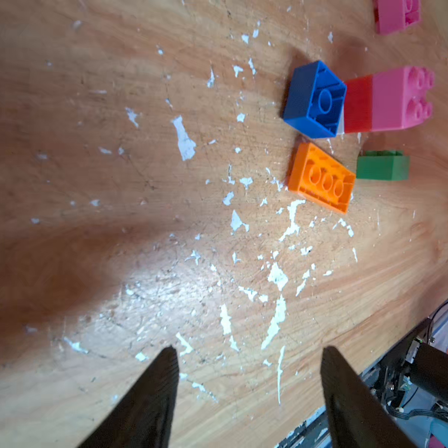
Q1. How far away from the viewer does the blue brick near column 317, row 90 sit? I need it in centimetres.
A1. 15 cm

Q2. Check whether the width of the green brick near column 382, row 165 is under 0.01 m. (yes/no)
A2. No

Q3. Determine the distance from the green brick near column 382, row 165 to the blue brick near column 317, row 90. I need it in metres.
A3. 0.10 m

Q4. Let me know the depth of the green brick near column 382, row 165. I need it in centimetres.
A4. 21 cm

